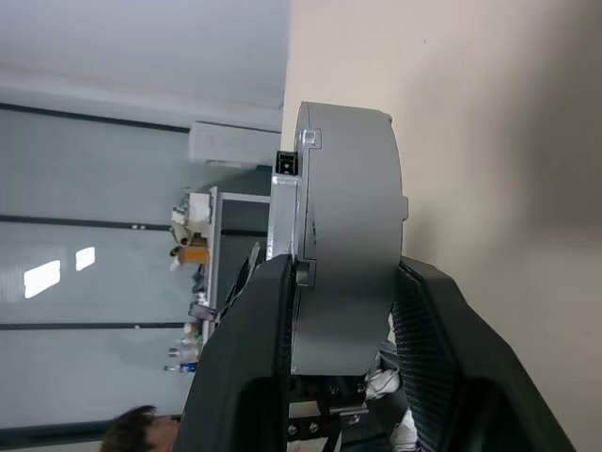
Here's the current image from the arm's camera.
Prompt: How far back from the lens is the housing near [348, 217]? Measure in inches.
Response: I'd estimate 3.5 inches.

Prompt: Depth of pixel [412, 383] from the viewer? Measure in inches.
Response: 3.1 inches.

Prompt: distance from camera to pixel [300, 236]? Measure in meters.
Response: 0.089 meters, roughly.

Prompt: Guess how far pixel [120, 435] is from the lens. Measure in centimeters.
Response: I'd say 101.2 centimeters.

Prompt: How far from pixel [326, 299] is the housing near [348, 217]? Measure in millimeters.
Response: roughly 21 millimeters

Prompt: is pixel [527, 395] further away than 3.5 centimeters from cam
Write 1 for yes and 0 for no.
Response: 1

